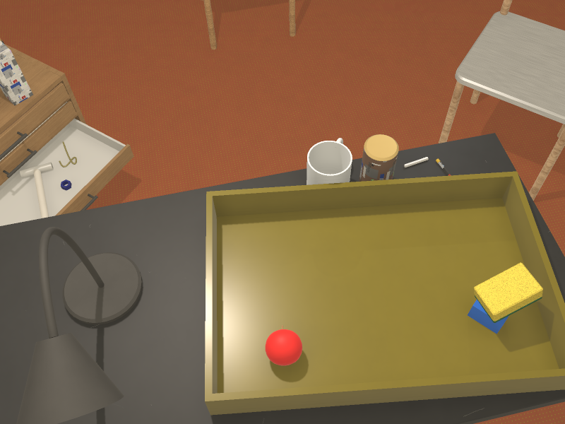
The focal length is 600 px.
Operator: Compute the depth of the spot at [501, 175] in camera coordinates. Answer in feet. Reply in plain English.
Robot: Around 3.8 feet.
Operator: Measure the spot at [518, 256] to the sponge at [508, 292], straight line. Answer in feet. Reply in plain English.
Robot: About 0.5 feet.
Operator: quick q: the mug at [328, 163] under 3 feet from the cam? (Y/N)
Robot: N
Operator: Give me the depth of the sponge at [508, 292]. Answer in feet. Reply in plain English.
Robot: Approximately 3.3 feet.
